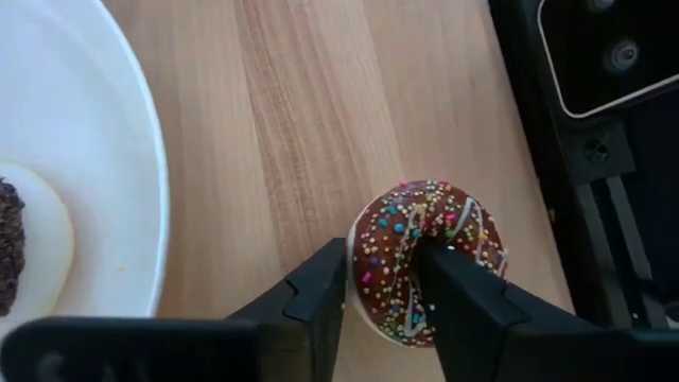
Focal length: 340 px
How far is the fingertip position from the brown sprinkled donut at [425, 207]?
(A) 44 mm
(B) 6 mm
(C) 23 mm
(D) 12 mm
(C)
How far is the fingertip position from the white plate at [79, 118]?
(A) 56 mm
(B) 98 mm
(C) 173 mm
(B)
